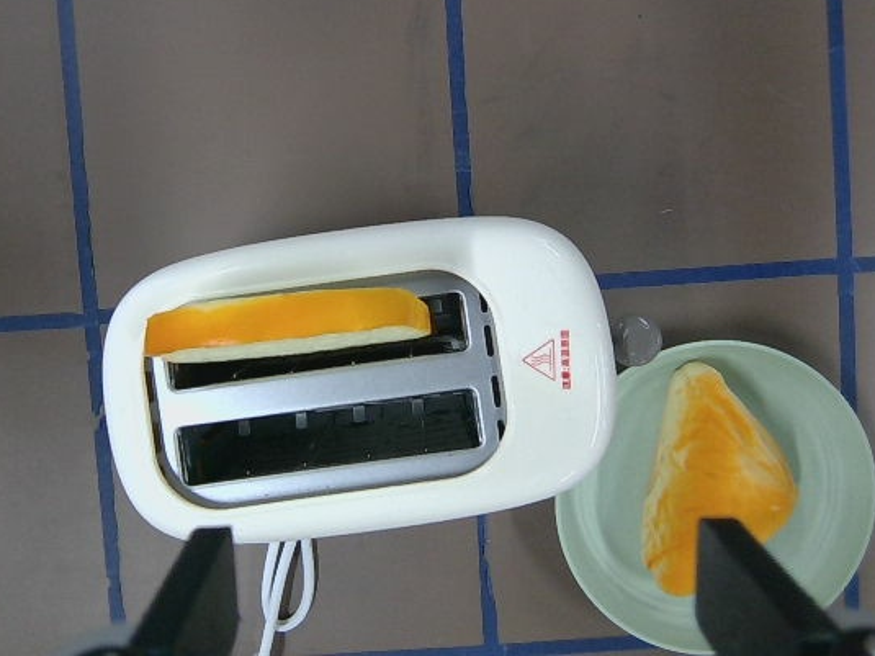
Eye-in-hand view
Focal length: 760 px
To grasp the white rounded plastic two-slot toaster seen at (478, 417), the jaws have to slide right.
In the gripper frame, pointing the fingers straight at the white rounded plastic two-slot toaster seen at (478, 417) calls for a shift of 0.02 m right and 0.03 m down.
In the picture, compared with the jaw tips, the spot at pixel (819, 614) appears lower.
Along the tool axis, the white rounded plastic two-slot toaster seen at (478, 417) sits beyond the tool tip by 0.17 m.
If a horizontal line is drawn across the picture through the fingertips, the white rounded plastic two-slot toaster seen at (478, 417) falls above it.
